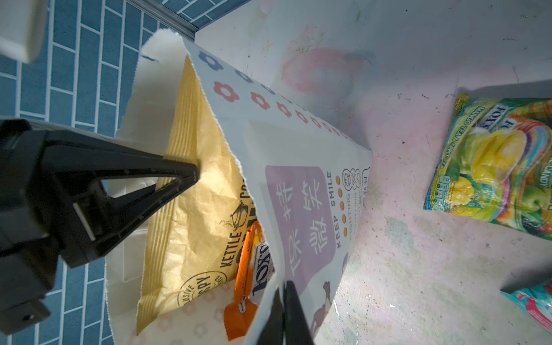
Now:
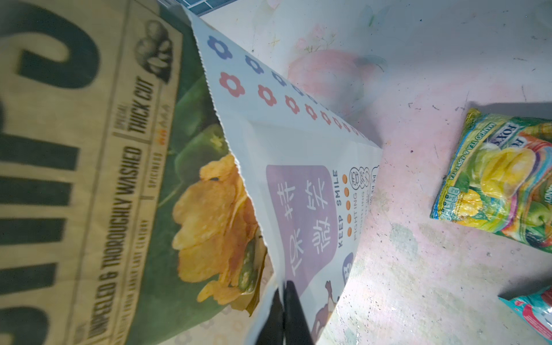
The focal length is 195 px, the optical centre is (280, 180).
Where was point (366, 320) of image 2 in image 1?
[365, 318]
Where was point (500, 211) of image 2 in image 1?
[493, 198]
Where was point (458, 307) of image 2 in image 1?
[459, 303]
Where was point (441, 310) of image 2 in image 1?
[441, 306]
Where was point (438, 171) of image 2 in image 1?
[430, 161]
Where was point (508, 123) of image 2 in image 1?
[497, 105]
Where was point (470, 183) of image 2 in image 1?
[460, 170]
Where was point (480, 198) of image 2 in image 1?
[471, 185]
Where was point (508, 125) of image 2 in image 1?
[497, 107]
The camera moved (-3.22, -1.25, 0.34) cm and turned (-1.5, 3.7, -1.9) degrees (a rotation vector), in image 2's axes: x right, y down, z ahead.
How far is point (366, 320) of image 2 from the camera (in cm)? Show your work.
Same point in image 1: (365, 318)
Lens distortion: small, but non-square pixels can throw off triangulation
Depth ≈ 30.5 cm
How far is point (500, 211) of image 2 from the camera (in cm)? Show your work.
Same point in image 1: (493, 198)
Lens distortion: small
Corrected for the turn = (493, 198) rotated by (1.5, -3.7, 1.9) degrees = (466, 198)
Disparity in x = 466 − 500 = -34 px
Pixels from centre = 466 − 280 = 186 px
Depth = (focal length × move right − pixels from centre × move ahead) ÷ disparity = (195 × (-3.22) − 186 × 0.34) ÷ (-34) = (-627.9 − 63.24) ÷ (-34) = -691.14 ÷ (-34) = 20.3 cm
